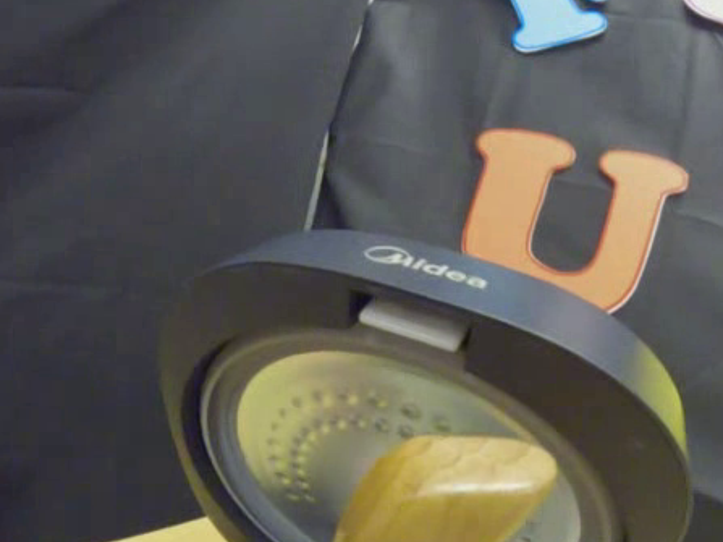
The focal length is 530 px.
depth at the spot at pixel x=107, y=369 (centimetres): 84
deeper of the spot at pixel x=673, y=114 and the wooden spoon at x=422, y=537: spot at pixel x=673, y=114
sensor-to-spot at pixel x=91, y=424 distance (centimetres): 85
distance camera to the spot at pixel x=707, y=70 (centimetres): 65
est. distance the spot at pixel x=707, y=70 to the spot at pixel x=673, y=114 (centimetres): 13
viewer distance to the spot at pixel x=639, y=149 (centimetres): 69
viewer distance to the spot at pixel x=225, y=348 (centimetres): 19
the spot at pixel x=288, y=63 distance to camera (centimetres): 87
